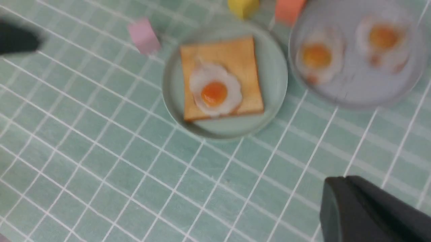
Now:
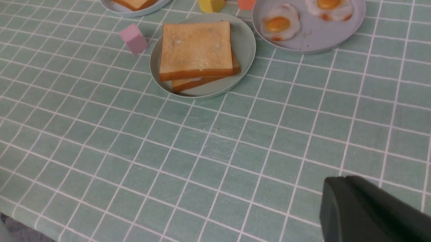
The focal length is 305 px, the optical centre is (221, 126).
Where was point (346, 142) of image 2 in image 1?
hidden
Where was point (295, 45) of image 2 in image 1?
[331, 91]
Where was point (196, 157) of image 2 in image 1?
[200, 209]
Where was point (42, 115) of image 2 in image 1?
[33, 113]
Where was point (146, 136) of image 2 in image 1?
[148, 170]
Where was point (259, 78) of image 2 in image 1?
[284, 124]
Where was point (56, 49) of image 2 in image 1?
[51, 24]
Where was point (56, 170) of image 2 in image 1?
[47, 188]
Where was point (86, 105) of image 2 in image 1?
[84, 112]
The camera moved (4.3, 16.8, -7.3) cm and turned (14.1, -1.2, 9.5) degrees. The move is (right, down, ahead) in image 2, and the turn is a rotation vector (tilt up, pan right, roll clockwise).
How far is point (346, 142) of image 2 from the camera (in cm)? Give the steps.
Same point in image 1: hidden, so can't triangulate
Depth by eye ≈ 41.6 cm
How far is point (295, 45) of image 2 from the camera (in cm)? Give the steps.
Same point in image 1: (331, 91)
Lens distortion: small
With the camera's turn undone = (331, 91) rotated by (-14.1, 1.2, -9.5) degrees = (337, 148)
Parallax in y = 148 - 45 = 103 px
Pixels from centre = 148 - 126 = 22 px
Depth = (focal length · move down - pixels from centre · move ahead) / parallax = (305 · 16.8 - 22 · (-7.3)) / 103 = (5124 - (-160.6)) / 103 = 5284.6 / 103 = 51.3 cm
